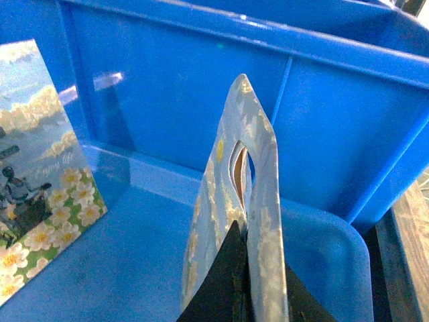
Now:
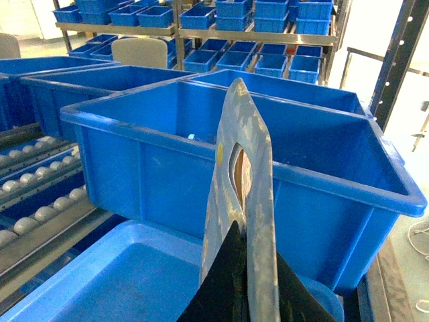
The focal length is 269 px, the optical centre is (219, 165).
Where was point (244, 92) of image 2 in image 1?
moved
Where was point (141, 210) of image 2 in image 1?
[83, 123]
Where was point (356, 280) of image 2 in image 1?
[382, 211]
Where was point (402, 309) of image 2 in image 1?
out of view
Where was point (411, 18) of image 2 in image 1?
out of view
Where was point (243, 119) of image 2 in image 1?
moved
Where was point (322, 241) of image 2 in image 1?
[345, 159]
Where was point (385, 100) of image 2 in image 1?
out of view
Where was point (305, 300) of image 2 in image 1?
on the gripper
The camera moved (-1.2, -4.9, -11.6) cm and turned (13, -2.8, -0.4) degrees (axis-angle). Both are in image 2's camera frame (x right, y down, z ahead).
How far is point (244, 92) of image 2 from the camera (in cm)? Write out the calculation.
In image 1: it moved, so can't triangulate
Estimated depth ≈ 12.3 cm
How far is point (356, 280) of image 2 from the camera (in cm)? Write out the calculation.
In image 1: (382, 211)
Lens distortion: small
Corrected for the turn = (382, 211) rotated by (-13, 2.8, 0.4) degrees = (412, 282)
Parallax in x = 412 − 356 = 56 px
Pixels from centre = 412 − 219 = 193 px
Depth = (focal length × move right − pixels from centre × move ahead) / parallax = (269 × (-1.2) − 193 × (-11.6)) / 56 = (-322.8 − (-2238.8)) / 56 = 1916 / 56 = 34.2 cm
